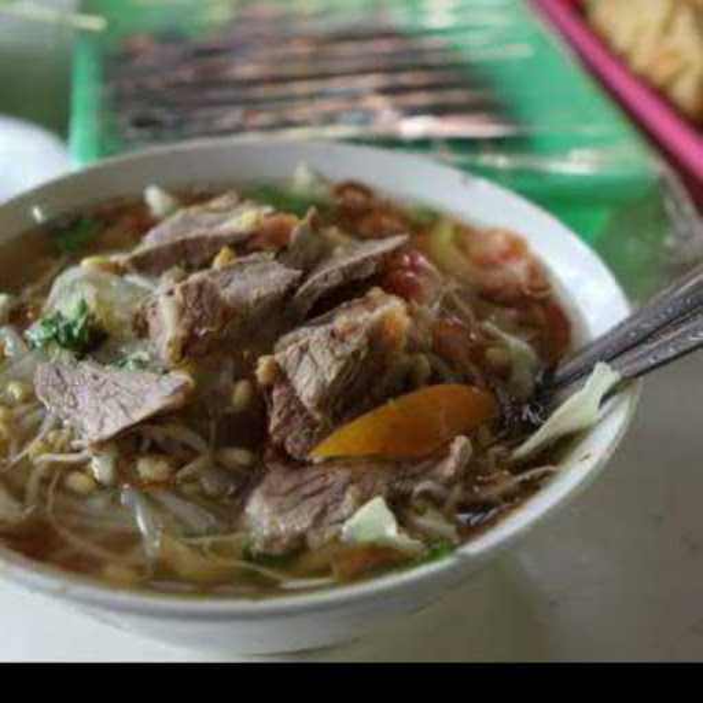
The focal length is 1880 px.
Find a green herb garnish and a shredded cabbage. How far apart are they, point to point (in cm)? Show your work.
Green herb garnish: at (67, 331), depth ≈ 44.9 cm
Shredded cabbage: at (573, 412), depth ≈ 42.3 cm
Offset across the image ≈ 11.9 cm
Depth offset = 44.9 − 42.3 = 2.6 cm
Total distance = √(offset across the image² + depth offset²) = √(11.9² + 2.6²) = 12.2 cm
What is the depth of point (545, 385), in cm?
45.1
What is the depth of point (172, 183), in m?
0.520
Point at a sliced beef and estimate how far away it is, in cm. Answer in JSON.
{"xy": [337, 494], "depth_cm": 41.1}
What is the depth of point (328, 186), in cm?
52.0
